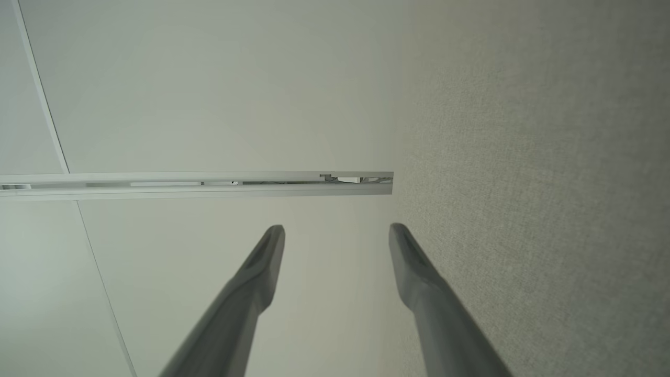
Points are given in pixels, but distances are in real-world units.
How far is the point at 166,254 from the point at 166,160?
288 mm

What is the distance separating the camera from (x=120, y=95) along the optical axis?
68.3 cm

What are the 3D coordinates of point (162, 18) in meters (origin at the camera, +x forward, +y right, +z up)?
(0.638, -0.439, 0.486)

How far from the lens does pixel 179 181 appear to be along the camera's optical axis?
73.3 centimetres

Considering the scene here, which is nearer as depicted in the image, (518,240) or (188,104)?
(518,240)

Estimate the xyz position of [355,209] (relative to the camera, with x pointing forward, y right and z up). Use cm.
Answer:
(79.7, 6.3, -0.3)

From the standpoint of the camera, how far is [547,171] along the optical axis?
0.142 m

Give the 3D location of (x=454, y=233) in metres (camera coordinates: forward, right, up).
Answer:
(0.233, 0.108, -0.022)

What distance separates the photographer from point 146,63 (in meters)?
0.665

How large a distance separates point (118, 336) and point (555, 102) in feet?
3.986

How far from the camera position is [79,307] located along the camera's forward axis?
2.657ft

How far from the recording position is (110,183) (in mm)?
680

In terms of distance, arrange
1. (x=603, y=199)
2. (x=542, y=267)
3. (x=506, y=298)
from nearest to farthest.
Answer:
(x=603, y=199), (x=542, y=267), (x=506, y=298)

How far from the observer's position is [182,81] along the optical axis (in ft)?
2.235

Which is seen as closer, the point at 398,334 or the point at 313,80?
the point at 398,334

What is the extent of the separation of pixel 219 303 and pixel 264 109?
723 millimetres

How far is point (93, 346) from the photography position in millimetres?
846

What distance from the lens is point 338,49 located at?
67.5 centimetres

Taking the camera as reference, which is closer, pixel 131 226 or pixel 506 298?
pixel 506 298

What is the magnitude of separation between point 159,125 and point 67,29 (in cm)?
33.4

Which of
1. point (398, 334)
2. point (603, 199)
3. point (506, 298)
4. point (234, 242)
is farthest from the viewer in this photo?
point (234, 242)

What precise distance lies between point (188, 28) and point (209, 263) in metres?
0.655

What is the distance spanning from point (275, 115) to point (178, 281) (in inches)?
23.68
